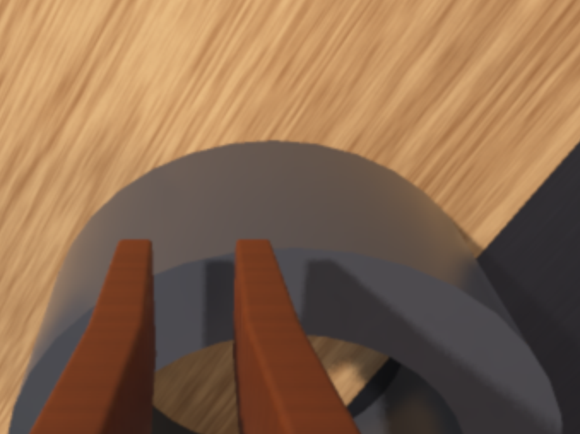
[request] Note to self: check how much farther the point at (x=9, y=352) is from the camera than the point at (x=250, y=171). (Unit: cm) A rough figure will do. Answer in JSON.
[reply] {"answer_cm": 4}
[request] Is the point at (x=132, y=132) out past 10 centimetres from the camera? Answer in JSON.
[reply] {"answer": true}
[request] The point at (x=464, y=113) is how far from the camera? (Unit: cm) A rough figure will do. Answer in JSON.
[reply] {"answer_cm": 17}
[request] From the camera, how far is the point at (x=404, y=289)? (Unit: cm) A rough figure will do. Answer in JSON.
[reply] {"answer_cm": 13}
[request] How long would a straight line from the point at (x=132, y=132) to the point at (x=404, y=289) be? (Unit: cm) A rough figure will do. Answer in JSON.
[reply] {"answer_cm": 7}
